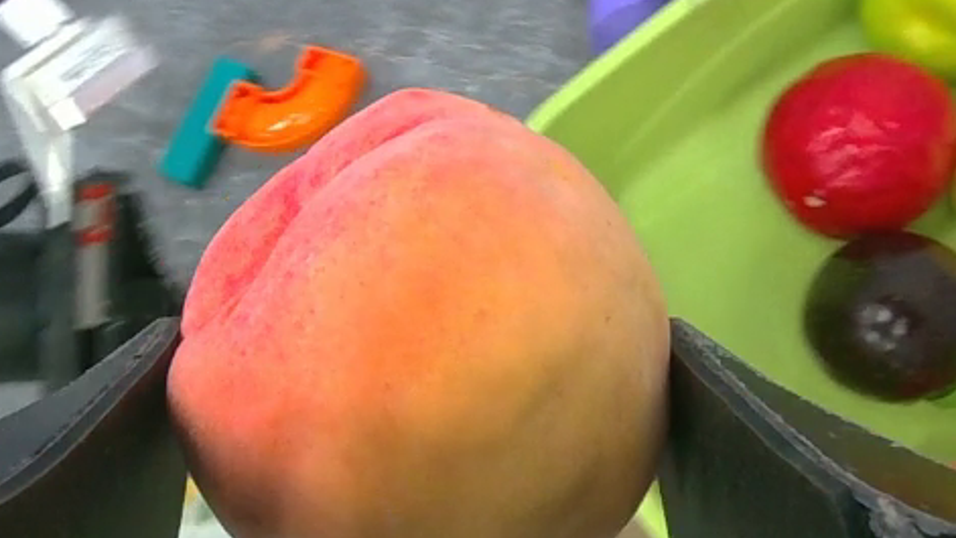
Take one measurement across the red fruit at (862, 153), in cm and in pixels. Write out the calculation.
True span ≈ 6.7 cm
Endpoints: (844, 58), (878, 229)
Span in pixels = √((878 - 844)² + (229 - 58)²) = 174 px
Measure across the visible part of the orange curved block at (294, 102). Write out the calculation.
True span ≈ 8.6 cm
Endpoints: (223, 137), (363, 69)
Span in pixels = √((363 - 223)² + (137 - 69)²) = 156 px
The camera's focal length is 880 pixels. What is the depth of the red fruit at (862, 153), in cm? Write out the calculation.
Depth = focal length · true span / span in pixels = 880 · 6.7 / 174 = 33.9 cm
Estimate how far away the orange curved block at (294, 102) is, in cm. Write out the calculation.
Depth = focal length · true span / span in pixels = 880 · 8.6 / 156 = 48.5 cm
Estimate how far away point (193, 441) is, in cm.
11.4
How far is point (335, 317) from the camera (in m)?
0.104
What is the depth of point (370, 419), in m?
0.102
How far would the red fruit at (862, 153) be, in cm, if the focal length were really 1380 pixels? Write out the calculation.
Depth = focal length · true span / span in pixels = 1380 · 6.7 / 174 = 53.1 cm
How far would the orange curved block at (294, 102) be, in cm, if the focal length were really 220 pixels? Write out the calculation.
Depth = focal length · true span / span in pixels = 220 · 8.6 / 156 = 12.1 cm
